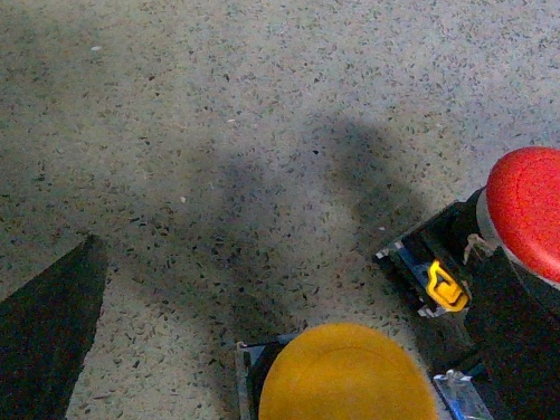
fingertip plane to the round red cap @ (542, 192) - 19 millimetres
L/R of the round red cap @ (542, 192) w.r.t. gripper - Right
